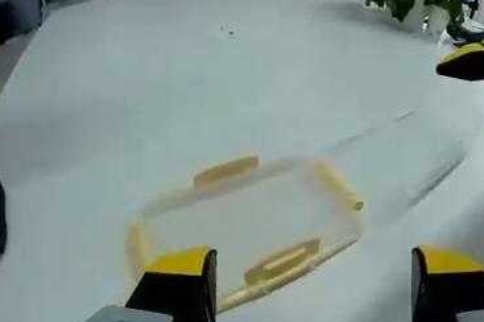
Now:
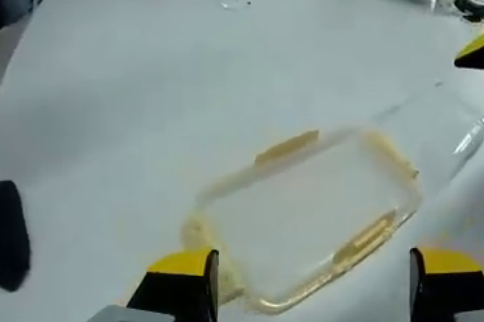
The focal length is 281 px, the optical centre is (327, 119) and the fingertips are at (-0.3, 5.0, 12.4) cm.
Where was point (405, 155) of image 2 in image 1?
[351, 186]
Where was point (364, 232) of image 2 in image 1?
[277, 257]
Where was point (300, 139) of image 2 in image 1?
[236, 164]
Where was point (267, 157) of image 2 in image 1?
[204, 180]
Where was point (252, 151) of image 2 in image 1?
[196, 172]
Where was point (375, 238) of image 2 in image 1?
[294, 264]
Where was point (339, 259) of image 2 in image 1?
[252, 280]
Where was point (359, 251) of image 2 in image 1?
[275, 275]
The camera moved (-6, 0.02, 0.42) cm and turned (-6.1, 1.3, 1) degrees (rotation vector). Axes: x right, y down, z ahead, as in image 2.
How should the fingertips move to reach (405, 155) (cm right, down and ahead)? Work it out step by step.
In image 1: (351, 186)
Lens distortion: small
With the camera's turn undone = (351, 186) rotated by (6.1, -1.3, -1) degrees = (345, 155)
Shift in x = 345 - 405 = -60 px
Pixels from centre = 345 - 327 = 18 px
Depth = (focal length · move right - pixels from centre · move ahead) / shift = (281 · (-6) - 18 · 0.42) / (-60) = (-1686 - 7.56) / (-60) = -1693.56 / (-60) = 28.2 cm
Right of the camera ≈ 8.1 cm
Down from the camera ≈ 3.7 cm
From the fingertips = (right, down, depth) - fingertips = (8.1, 3.7, 28.2) - (-0.3, 5.0, 12.4) = (8.4, -1.3, 15.8) cm
If I closed now, would that point be between the fingertips? no
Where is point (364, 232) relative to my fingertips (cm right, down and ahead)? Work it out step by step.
In image 1: (277, 257)
Lens distortion: too large to triangulate
Estimated depth ≈ 17.0 cm
Right of the camera ≈ 2.4 cm
Down from the camera ≈ 7.3 cm
From the fingertips = (right, down, depth) - fingertips = (2.4, 7.3, 17.0) - (-0.3, 5.0, 12.4) = (2.7, 2.3, 4.6) cm
If I closed now, would that point be between the fingertips? no
